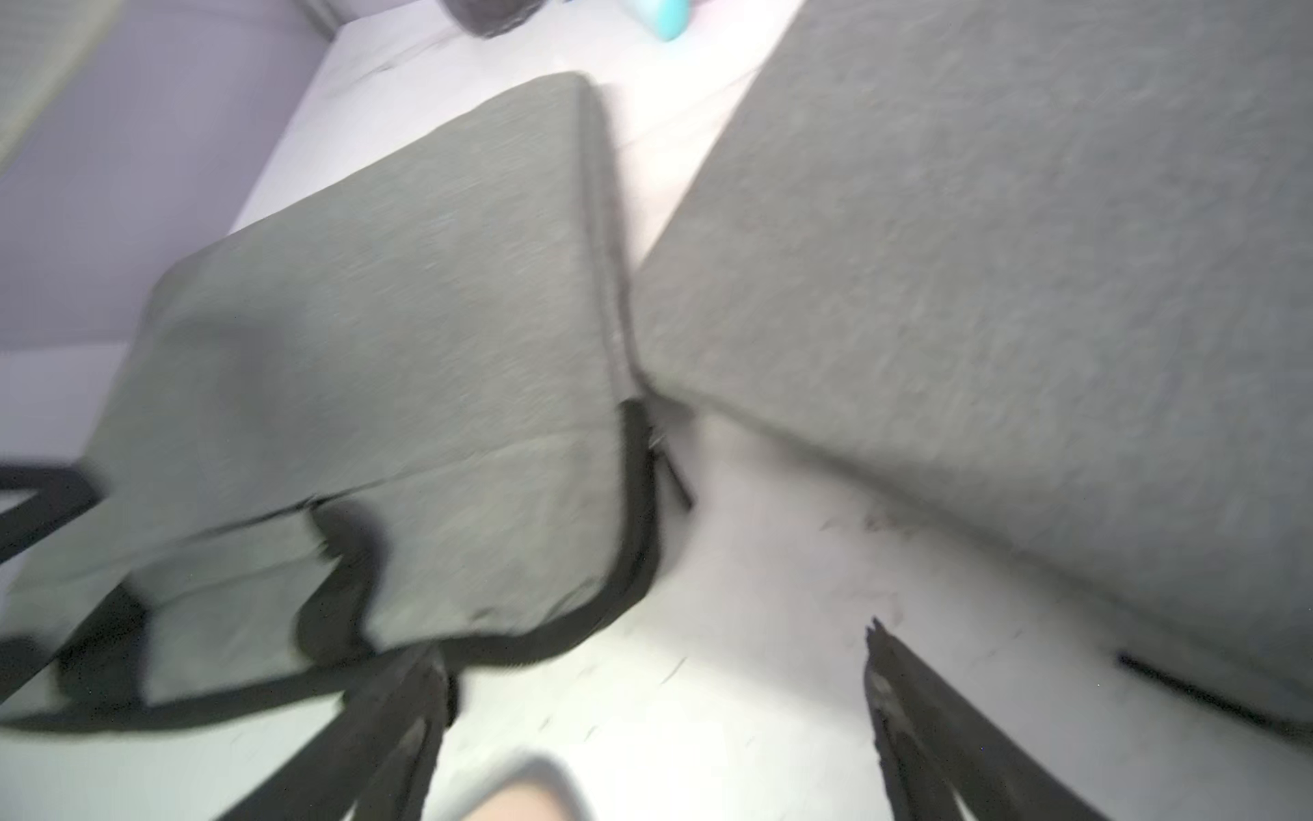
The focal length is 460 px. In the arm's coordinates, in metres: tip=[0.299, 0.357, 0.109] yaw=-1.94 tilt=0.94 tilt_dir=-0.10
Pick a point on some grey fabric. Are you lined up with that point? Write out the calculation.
Grey fabric: pixel (978, 269)
Spot straight below the gripper: (734, 653)
Gap right in the image ~ 0.096 m
Gap up in the image ~ 0.111 m
Image right, in the arm's axes = (cos(yaw), sin(yaw)) = (cos(-1.94), sin(-1.94)) = (-0.361, -0.933)
Image up, in the arm's axes = (-sin(yaw), cos(yaw)) = (0.933, -0.361)
Move = gap right * image right + gap up * image up = 0.096 * (-0.361, -0.933) + 0.111 * (0.933, -0.361) = (0.069, -0.130) m
New position = tip + move = (0.299, 0.357) + (0.069, -0.130) = (0.368, 0.227) m
Length of the move = sqrt(0.069**2 + (-0.130)**2) = 0.147 m
Lined up (within 0.02 m)? 0.147 >= 0.02, so no
